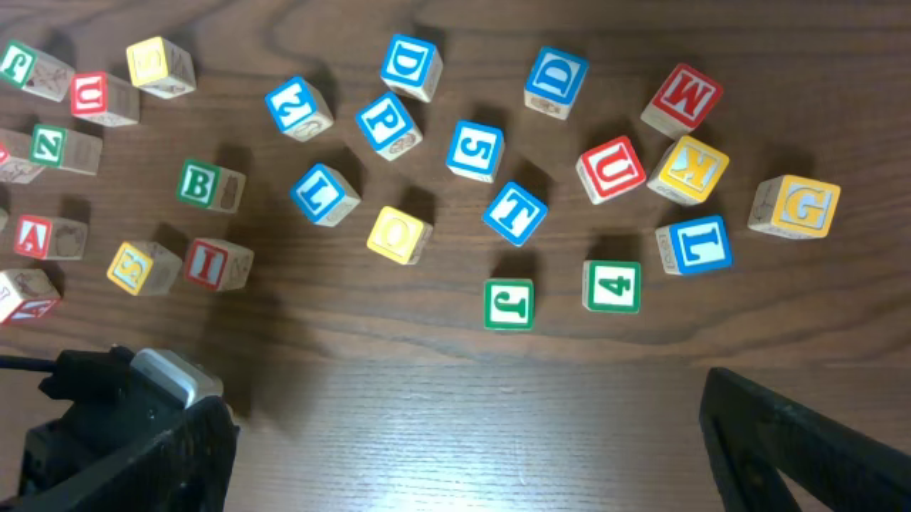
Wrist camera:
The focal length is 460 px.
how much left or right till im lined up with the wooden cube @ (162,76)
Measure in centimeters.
Looks like 20.7 centimeters to the left.
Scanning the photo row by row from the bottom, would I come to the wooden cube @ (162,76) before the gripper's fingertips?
No.
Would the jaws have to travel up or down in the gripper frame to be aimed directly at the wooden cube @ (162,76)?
You'd move up.
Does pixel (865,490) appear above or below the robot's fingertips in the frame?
In the frame, pixel (865,490) is below the robot's fingertips.
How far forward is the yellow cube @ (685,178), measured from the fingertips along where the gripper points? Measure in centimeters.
It's 19.4 centimeters.
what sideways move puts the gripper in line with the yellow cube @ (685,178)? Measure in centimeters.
Just about 13.7 centimeters to the right.
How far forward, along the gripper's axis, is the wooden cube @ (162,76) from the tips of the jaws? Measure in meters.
The wooden cube @ (162,76) is 0.276 meters ahead.
